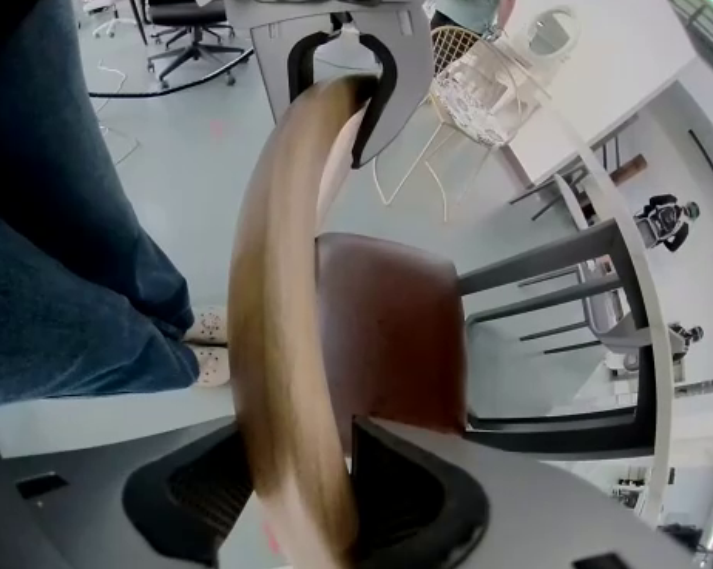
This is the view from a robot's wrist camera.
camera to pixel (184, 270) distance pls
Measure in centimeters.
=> Around 63.9cm.
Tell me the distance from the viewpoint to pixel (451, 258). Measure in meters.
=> It's about 1.140m away.
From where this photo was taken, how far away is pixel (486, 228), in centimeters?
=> Looks like 138.1cm.
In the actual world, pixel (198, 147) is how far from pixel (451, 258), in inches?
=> It comes to 49.9in.
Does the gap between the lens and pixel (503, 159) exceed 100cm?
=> yes
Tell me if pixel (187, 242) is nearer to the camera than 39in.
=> yes
